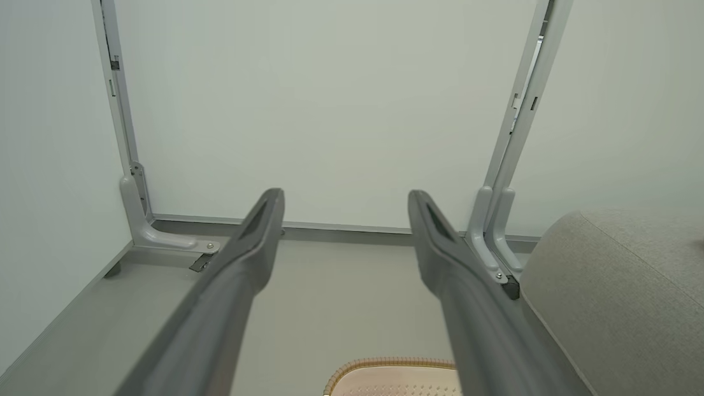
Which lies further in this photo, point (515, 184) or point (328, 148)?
point (515, 184)

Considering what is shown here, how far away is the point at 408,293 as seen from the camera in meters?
0.824

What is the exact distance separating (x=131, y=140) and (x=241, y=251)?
2.832 feet

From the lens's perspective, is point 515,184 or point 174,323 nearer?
point 174,323

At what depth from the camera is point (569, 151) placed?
87.3 cm

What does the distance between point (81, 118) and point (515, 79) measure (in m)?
0.955

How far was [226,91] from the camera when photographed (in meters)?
0.721

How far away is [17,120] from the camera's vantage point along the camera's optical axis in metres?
0.412

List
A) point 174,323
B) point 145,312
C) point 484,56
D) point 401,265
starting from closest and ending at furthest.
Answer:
1. point 174,323
2. point 145,312
3. point 484,56
4. point 401,265

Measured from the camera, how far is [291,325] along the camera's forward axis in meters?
0.696

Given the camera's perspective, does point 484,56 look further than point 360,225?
No

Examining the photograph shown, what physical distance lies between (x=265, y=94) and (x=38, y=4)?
424 mm

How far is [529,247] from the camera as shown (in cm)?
101.9

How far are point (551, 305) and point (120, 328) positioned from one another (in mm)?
874

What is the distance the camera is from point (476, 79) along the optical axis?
30.10 inches

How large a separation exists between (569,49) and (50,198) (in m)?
1.138

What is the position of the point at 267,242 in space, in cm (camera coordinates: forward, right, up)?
(8.7, -2.3, -1.2)

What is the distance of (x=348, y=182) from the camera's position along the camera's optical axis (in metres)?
0.863

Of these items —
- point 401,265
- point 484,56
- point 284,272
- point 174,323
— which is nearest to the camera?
point 174,323

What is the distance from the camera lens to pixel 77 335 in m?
0.603

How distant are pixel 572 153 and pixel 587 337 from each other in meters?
0.544

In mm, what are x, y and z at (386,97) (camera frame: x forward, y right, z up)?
(764, 85, 249)

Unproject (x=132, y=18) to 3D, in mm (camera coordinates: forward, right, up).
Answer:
(628, -483, 396)
